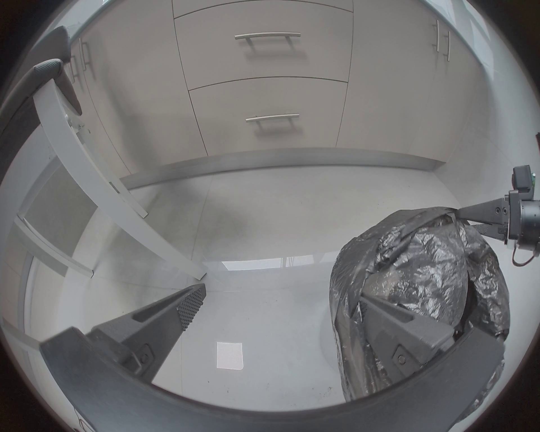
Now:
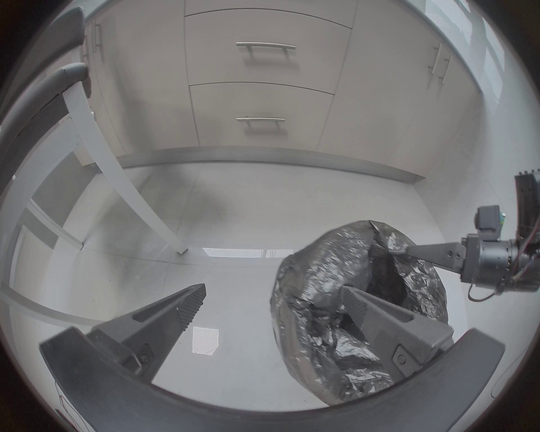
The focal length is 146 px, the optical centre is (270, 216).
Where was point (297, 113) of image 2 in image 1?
[310, 107]
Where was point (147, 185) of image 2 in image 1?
[155, 205]
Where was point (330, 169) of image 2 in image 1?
[349, 166]
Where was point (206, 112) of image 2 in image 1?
[210, 118]
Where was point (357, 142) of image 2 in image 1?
[376, 132]
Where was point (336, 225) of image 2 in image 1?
[369, 226]
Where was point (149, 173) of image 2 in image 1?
[157, 192]
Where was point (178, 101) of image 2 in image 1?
[179, 109]
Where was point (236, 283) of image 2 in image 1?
[268, 309]
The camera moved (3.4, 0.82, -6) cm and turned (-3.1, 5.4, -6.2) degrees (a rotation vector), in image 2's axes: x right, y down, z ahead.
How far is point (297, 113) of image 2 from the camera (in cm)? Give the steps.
Match in image 1: (310, 107)
Lens distortion: too large to triangulate
Depth ≈ 42.6 cm
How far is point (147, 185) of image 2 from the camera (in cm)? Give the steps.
Match in image 1: (155, 205)
Lens distortion: too large to triangulate
Depth ≈ 51.3 cm
